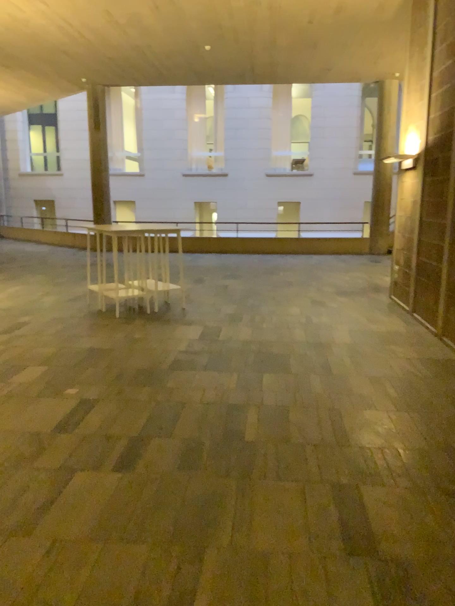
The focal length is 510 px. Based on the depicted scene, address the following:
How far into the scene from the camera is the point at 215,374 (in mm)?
4578

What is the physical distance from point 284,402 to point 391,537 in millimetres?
1619

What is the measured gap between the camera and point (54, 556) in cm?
225

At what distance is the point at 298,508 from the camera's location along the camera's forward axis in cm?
261

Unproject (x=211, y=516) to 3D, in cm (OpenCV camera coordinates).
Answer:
(-8, 110, 254)

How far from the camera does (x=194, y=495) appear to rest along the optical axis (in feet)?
8.92

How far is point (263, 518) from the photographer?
253 cm

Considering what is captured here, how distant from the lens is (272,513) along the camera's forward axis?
2.56 m

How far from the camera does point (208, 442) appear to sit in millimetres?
3293

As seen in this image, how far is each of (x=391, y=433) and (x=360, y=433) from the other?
213 mm

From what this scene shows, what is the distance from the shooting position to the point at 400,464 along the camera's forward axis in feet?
10.0

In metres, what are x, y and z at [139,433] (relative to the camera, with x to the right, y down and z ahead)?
(-0.59, 0.92, 3.42)

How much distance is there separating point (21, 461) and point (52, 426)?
47cm

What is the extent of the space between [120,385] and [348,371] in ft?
6.69

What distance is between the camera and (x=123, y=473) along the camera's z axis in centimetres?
293

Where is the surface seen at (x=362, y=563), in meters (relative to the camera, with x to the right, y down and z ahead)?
(0.59, 1.17, 2.21)

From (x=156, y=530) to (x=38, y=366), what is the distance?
8.80ft
